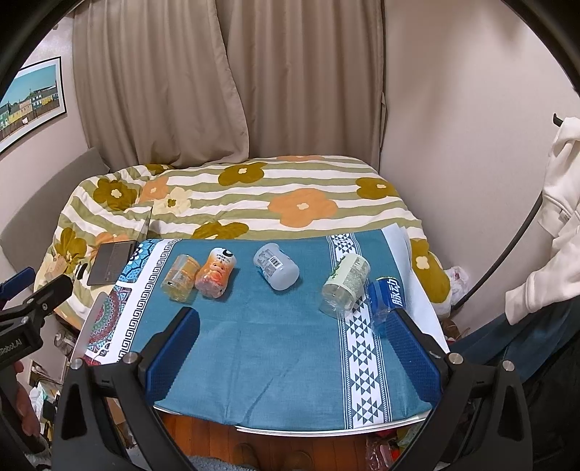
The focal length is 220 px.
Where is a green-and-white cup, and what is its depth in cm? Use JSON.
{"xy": [345, 286], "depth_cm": 35.1}
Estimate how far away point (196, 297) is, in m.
0.413
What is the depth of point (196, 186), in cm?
113.5
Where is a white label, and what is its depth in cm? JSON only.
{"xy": [276, 264], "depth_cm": 39.4}
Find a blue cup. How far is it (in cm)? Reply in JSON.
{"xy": [384, 299], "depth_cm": 33.0}
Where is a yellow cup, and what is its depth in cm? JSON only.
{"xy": [181, 277], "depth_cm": 38.5}
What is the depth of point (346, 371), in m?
0.302
